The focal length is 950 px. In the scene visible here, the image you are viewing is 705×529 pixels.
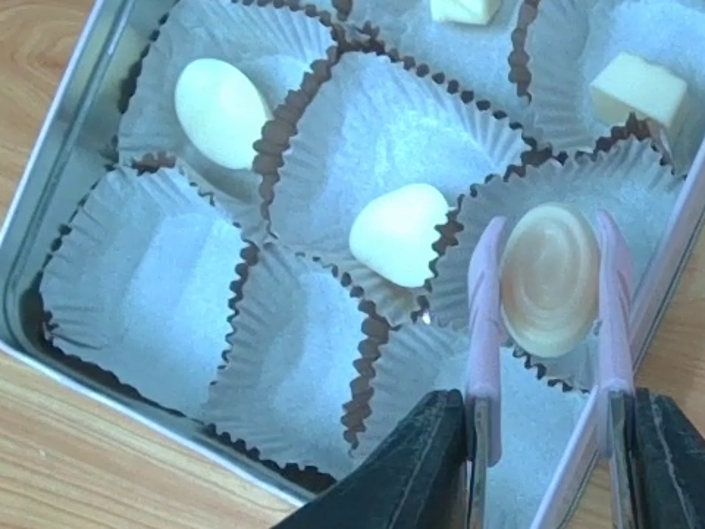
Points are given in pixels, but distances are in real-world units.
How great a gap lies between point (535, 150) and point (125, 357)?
0.15 m

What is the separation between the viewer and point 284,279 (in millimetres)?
302

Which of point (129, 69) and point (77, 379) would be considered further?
point (129, 69)

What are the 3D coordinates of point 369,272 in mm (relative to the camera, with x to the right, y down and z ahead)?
(6, 3, 293)

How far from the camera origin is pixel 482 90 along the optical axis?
289mm

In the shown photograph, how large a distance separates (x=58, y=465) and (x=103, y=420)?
0.93 inches

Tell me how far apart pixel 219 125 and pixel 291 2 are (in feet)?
0.15

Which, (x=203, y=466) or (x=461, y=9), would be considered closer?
(x=461, y=9)

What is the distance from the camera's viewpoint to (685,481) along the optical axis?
9.6 centimetres

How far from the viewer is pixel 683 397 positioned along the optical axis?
0.28 meters

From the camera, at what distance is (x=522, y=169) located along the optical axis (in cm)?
26.6

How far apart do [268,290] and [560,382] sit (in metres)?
0.10

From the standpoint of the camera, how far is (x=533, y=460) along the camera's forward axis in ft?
0.85

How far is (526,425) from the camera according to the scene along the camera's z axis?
0.859ft

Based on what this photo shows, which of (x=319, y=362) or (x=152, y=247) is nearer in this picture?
(x=319, y=362)

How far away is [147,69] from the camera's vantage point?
12.70 inches

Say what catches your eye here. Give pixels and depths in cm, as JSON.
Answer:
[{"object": "tin", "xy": [68, 155], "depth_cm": 31.2}]

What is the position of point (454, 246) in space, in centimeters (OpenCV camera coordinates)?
(3.0, -0.5, 27.6)
